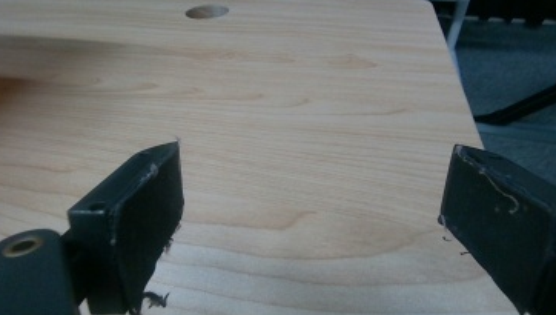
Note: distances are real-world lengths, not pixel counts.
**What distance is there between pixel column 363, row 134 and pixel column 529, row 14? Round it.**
About 233 cm.

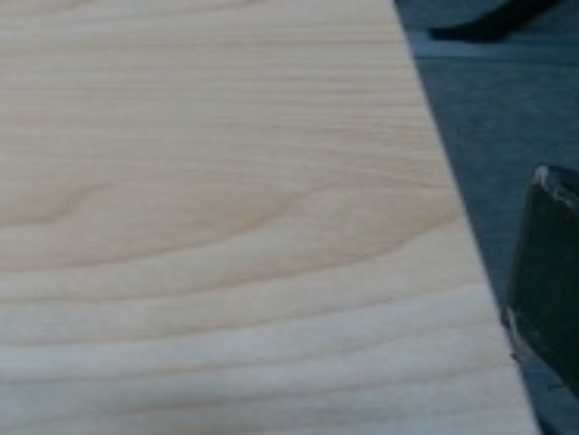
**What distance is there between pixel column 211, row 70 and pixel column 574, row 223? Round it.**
About 14 cm.

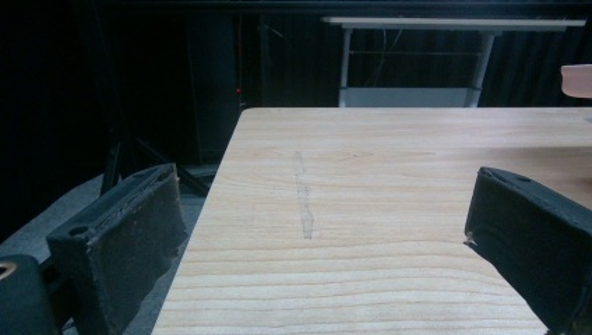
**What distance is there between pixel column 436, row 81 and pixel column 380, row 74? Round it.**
About 24 cm.

